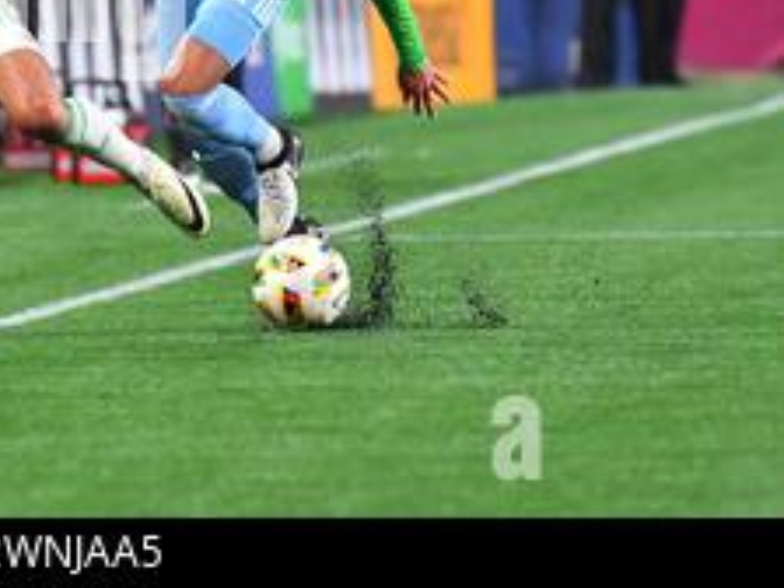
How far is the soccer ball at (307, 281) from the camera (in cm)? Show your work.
Opposite edges: (251, 285), (352, 284)
Actual span: about 31.2 cm
Span in pixels = sqrt((352 - 251)^2 + (285 - 284)^2) = 101 px
Focal length: about 4250 px
Depth = focal length * actual span / span in pixels = 4250 * 31.2 / 101 = 1312.9 cm
